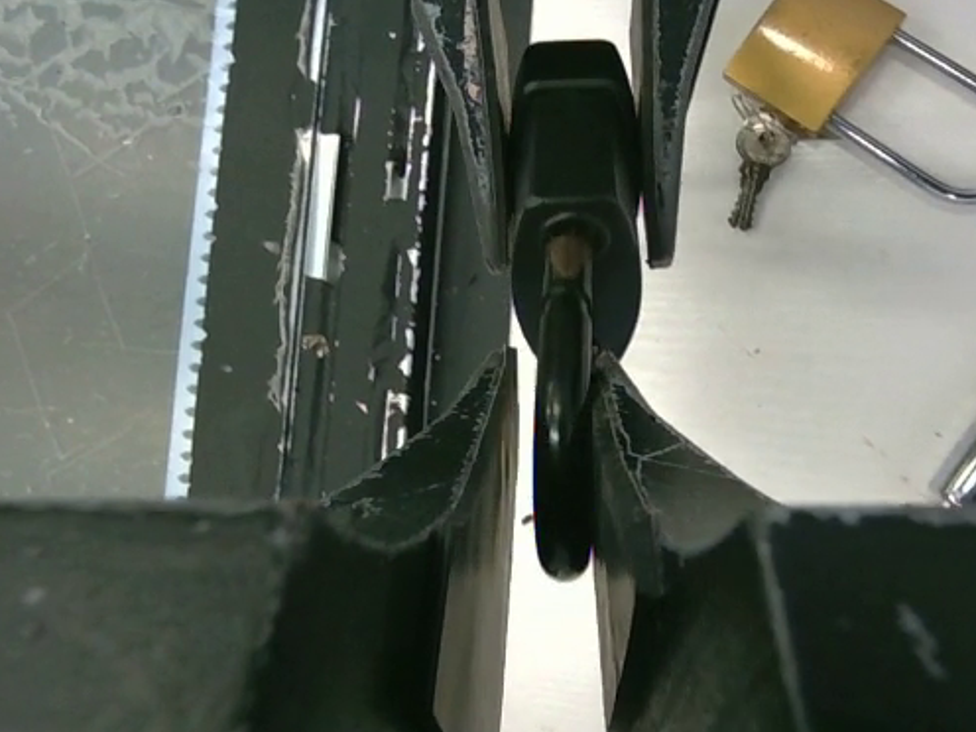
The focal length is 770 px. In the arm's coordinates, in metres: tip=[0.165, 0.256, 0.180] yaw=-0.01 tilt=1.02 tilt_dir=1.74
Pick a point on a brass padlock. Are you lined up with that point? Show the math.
Brass padlock: at (825, 30)
Where the gripper would land, going straight down: (668, 362)
Error right in the picture ≈ 0.065 m
Error up in the picture ≈ 0.127 m
Picture right, in the arm's axes = (cos(yaw), sin(yaw)) = (cos(-0.01), sin(-0.01)) = (1.000, -0.010)
Picture up, in the arm's axes = (-sin(yaw), cos(yaw)) = (0.010, 1.000)
Move = error right * picture right + error up * picture up = 0.065 * (1.000, -0.010) + 0.127 * (0.010, 1.000) = (0.066, 0.126) m
Target = tip + move = (0.165, 0.256) + (0.066, 0.126) = (0.231, 0.382) m
Distance to move = sqrt(0.066^2 + 0.126^2) = 0.142 m
Lined up (within 0.02 m)? 0.142 >= 0.02, so no
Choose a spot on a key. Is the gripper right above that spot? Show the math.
Key: at (764, 142)
Where the gripper would land, going straight down: (668, 362)
Error right in the picture ≈ 0.040 m
Error up in the picture ≈ 0.088 m
Picture right, in the arm's axes = (cos(yaw), sin(yaw)) = (cos(-0.01), sin(-0.01)) = (1.000, -0.010)
Picture up, in the arm's axes = (-sin(yaw), cos(yaw)) = (0.010, 1.000)
Move = error right * picture right + error up * picture up = 0.040 * (1.000, -0.010) + 0.088 * (0.010, 1.000) = (0.041, 0.088) m
Target = tip + move = (0.165, 0.256) + (0.041, 0.088) = (0.206, 0.344) m
Distance to move = sqrt(0.041^2 + 0.088^2) = 0.097 m
Lined up (within 0.02 m)? 0.097 >= 0.02, so no
